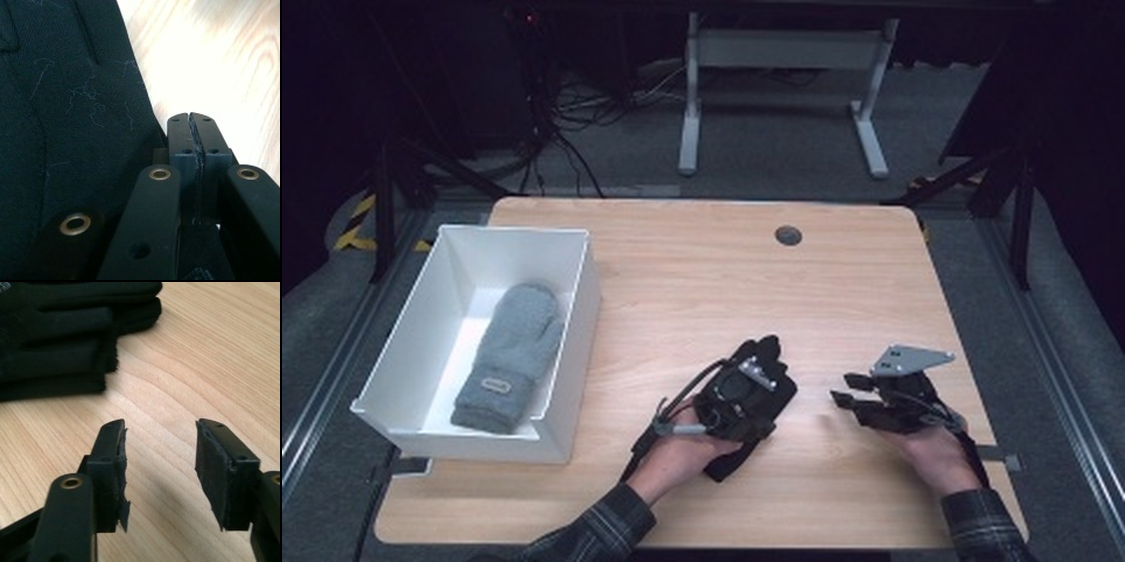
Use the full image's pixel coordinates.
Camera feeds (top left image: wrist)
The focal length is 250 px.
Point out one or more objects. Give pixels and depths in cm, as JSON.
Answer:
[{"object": "black glove", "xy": [23, 134], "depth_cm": 9.4}]

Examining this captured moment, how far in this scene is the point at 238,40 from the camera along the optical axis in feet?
0.47

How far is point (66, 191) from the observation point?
0.09 m

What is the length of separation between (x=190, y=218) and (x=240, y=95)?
78 millimetres

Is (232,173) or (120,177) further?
(120,177)

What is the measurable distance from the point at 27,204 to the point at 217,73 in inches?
4.24

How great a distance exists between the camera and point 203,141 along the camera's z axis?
0.09m

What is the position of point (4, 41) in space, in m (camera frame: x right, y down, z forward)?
(-0.051, -0.037, 0.102)

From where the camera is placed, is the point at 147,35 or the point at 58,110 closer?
the point at 58,110

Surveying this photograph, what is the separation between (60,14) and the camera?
108mm

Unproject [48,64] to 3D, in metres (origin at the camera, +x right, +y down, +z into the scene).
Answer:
(-0.035, -0.029, 0.103)

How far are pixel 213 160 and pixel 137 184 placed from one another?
0.03 meters

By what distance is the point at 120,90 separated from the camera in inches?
4.09

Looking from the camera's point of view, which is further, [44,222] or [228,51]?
[228,51]

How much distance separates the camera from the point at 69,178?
9.4cm

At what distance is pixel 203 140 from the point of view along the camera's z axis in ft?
0.29

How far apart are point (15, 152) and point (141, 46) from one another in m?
0.08

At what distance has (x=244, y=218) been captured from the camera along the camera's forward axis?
0.06 m
